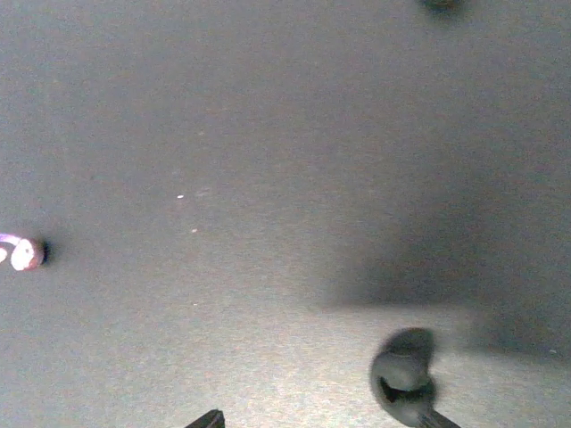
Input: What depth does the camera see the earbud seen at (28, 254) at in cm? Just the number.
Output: 22.0
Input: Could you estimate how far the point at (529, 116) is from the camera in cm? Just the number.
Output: 12.5
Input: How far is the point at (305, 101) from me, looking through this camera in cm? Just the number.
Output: 16.2
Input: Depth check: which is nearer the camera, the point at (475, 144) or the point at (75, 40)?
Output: point at (475, 144)
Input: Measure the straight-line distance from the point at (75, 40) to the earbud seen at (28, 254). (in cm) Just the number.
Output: 12.3
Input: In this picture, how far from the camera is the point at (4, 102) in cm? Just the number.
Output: 25.2
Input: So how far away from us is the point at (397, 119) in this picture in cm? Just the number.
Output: 14.5
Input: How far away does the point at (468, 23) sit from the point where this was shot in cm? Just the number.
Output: 13.5
